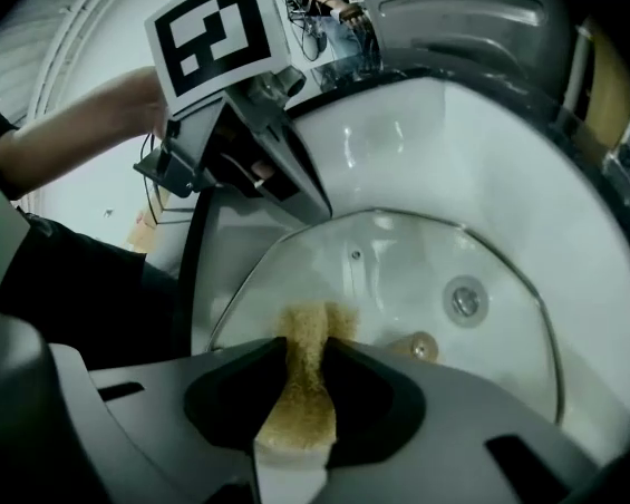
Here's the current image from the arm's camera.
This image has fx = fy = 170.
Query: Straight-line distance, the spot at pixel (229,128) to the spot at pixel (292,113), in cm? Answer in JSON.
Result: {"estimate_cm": 11.5}
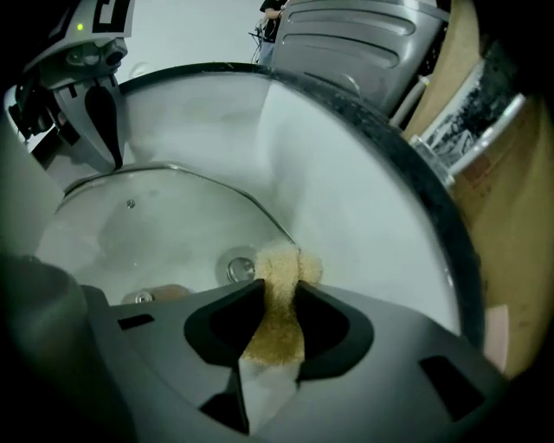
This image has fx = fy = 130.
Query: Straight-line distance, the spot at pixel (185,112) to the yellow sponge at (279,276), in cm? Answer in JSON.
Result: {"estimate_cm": 23.0}
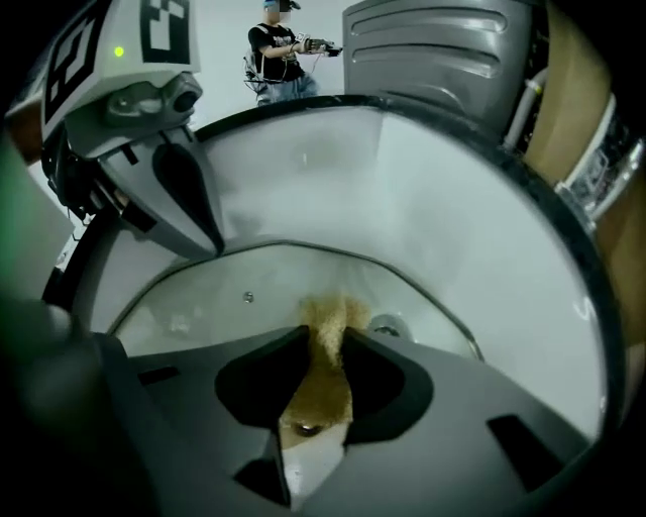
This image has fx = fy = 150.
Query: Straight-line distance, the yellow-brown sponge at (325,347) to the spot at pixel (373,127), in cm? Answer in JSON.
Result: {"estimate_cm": 24.0}
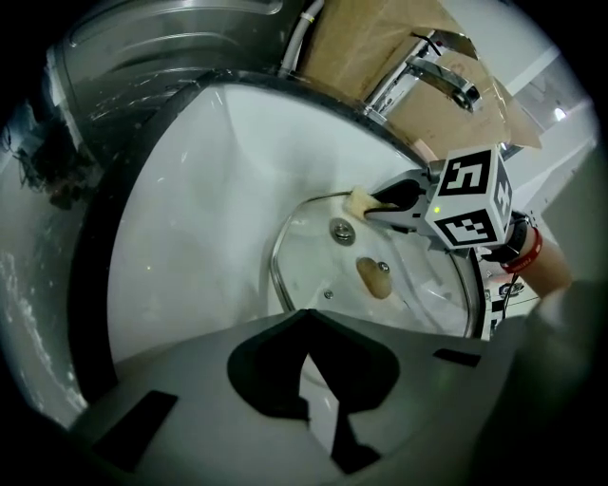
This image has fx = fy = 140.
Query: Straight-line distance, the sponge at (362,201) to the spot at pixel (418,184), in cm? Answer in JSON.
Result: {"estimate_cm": 9.3}
